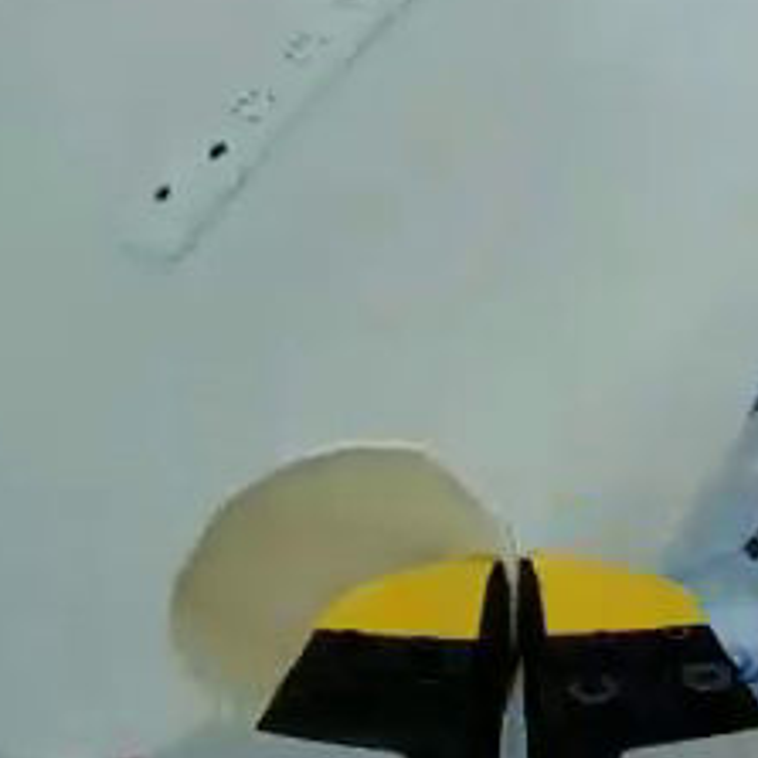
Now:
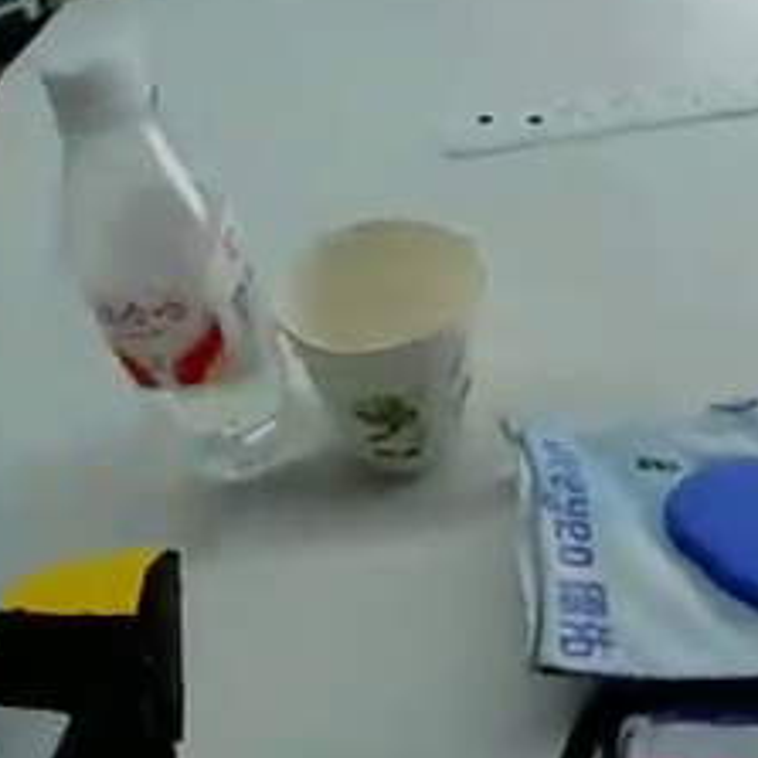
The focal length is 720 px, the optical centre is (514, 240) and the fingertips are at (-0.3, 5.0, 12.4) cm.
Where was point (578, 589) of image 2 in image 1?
out of view
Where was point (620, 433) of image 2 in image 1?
[702, 526]
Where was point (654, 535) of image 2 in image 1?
out of view
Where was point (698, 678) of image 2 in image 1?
out of view
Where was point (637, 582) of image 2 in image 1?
out of view
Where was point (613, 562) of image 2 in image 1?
out of view
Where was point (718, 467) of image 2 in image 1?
out of view
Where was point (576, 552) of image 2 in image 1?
out of view
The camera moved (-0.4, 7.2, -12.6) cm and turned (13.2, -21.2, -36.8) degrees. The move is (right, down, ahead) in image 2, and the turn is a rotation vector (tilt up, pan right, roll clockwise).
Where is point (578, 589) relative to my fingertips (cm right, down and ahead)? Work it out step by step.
In image 1: out of view, so can't triangulate
Depth by eye ≈ 19.2 cm
Right of the camera ≈ 1.9 cm
Down from the camera ≈ 10.2 cm
Offset = (right, down, depth) - fingertips = (1.9, 10.2, 19.2) - (-0.3, 5.0, 12.4) = (2.2, 5.2, 6.8) cm
Between the fingers? no
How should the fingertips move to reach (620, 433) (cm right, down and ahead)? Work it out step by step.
In image 1: (702, 526)
Lens distortion: significant, but it mostly cancels in the depth
Without the rotation = (702, 526) rotated by (-13.2, 21.2, 36.8) degrees = (711, 964)
Parallax in y = 964 - 433 = 531 px
Pixels from centre = 964 - 240 = 724 px
Depth = (focal length * move down - pixels from centre * move ahead) / parallax = (720 * 7.2 - 724 * (-12.6)) / 531 = (5184 - (-9122.4)) / 531 = 14306.4 / 531 = 26.9 cm
Right of the camera ≈ 4.1 cm
Down from the camera ≈ 7.4 cm
Offset = (right, down, depth) - fingertips = (4.1, 7.4, 26.9) - (-0.3, 5.0, 12.4) = (4.4, 2.4, 14.5) cm
Between the fingers? no
